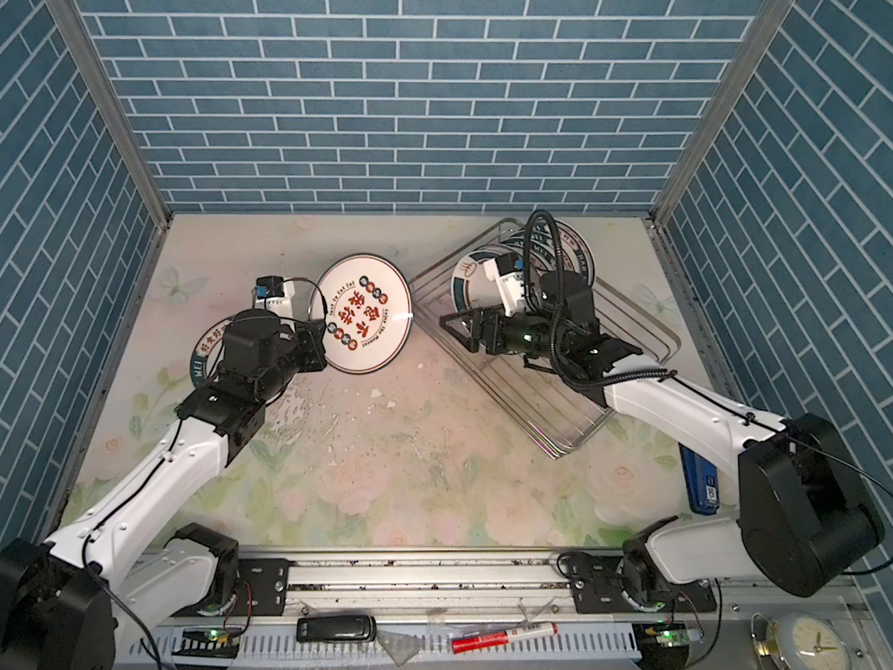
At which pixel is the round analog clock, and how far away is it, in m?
(820, 649), 0.672 m
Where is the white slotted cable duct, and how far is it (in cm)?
(254, 648), 70.9 cm
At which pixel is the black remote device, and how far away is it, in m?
(325, 628), 0.751 m
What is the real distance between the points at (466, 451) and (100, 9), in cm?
98.3
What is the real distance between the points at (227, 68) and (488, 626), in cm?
100.7
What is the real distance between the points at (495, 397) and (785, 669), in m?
0.496
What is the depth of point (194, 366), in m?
0.953
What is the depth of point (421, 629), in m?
0.725
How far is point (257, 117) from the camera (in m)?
1.067
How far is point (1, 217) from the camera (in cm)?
75.7
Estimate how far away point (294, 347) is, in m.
0.729
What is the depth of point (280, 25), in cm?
92.1
